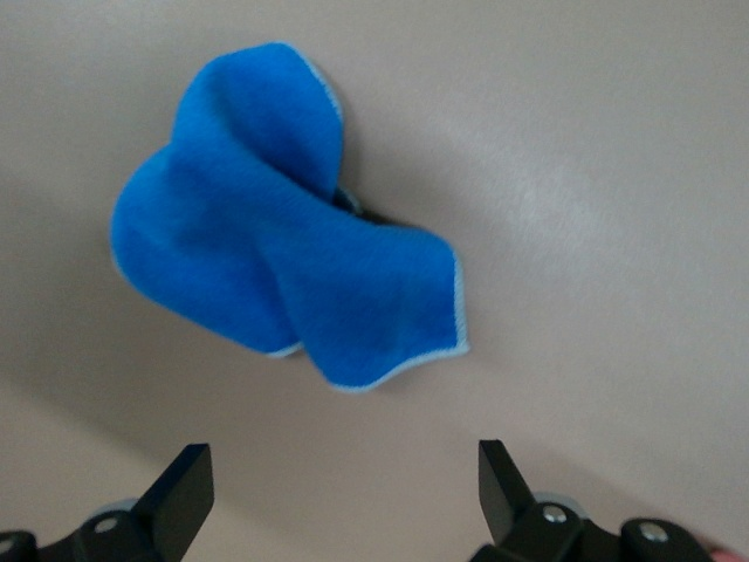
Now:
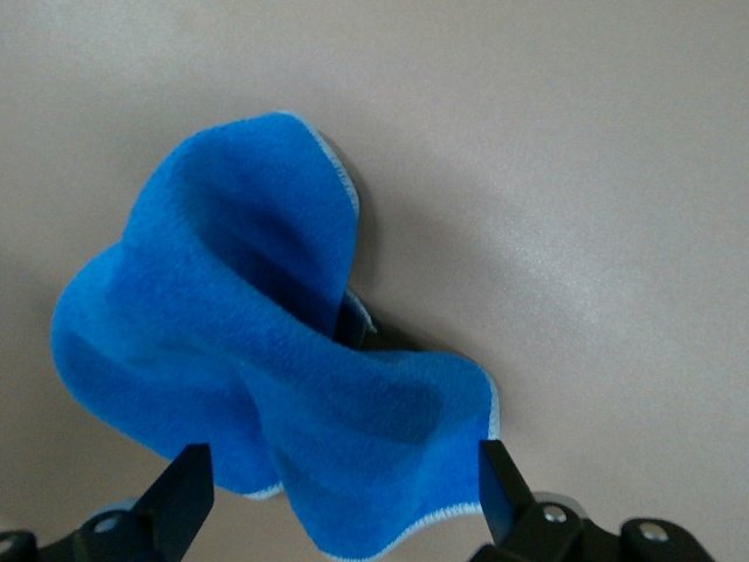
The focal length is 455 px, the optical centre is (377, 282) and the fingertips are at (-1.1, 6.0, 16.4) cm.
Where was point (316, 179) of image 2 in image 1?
[308, 94]
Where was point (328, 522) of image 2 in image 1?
[332, 354]
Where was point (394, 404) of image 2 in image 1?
[376, 255]
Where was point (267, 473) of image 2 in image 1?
[286, 334]
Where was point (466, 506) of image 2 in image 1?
[440, 352]
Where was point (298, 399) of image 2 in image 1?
[304, 248]
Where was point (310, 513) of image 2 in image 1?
[319, 349]
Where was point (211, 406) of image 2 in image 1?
[238, 284]
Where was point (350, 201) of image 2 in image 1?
[335, 112]
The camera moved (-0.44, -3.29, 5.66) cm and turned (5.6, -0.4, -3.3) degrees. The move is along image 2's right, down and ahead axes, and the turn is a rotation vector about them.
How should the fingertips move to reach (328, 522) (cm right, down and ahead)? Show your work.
Same point in image 1: (332, 354)
Lens distortion: small
With the camera's turn undone = (332, 354) rotated by (-5.6, 0.4, 3.3) degrees = (329, 398)
Disparity in y = 398 - 522 = -124 px
Pixels from centre = 398 - 282 = 116 px
Depth = (focal length * move down - pixels from centre * move ahead) / disparity = (455 * (-3.29) - 116 * 5.66) / (-124) = (-1496.95 - 656.56) / (-124) = -2153.51 / (-124) = 17.4 cm
Right of the camera = (x - centre x) * depth / focal length = (328 - 377) * 17.4 / 455 = -1.9 cm
Down from the camera = (y - centre y) * depth / focal length = (522 - 282) * 17.4 / 455 = 9.2 cm
From the fingertips = (right, down, depth) - fingertips = (-1.9, 9.2, 17.4) - (-1.1, 6.0, 16.4) = (-0.8, 3.2, 1.0) cm
Between the fingers? no
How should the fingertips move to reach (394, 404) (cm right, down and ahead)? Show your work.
Same point in image 1: (376, 255)
Lens distortion: small
With the camera's turn undone = (376, 255) rotated by (-5.6, 0.4, 3.3) degrees = (379, 300)
Disparity in y = 300 - 404 = -104 px
Pixels from centre = 300 - 282 = 18 px
Depth = (focal length * move down - pixels from centre * move ahead) / disparity = (455 * (-3.29) - 18 * 5.66) / (-104) = (-1496.95 - 101.88) / (-104) = -1598.83 / (-104) = 15.4 cm
Right of the camera = (x - centre x) * depth / focal length = (394 - 377) * 15.4 / 455 = 0.6 cm
Down from the camera = (y - centre y) * depth / focal length = (404 - 282) * 15.4 / 455 = 4.1 cm
From the fingertips = (right, down, depth) - fingertips = (0.6, 4.1, 15.4) - (-1.1, 6.0, 16.4) = (1.7, -1.9, -1.0) cm
Between the fingers? no
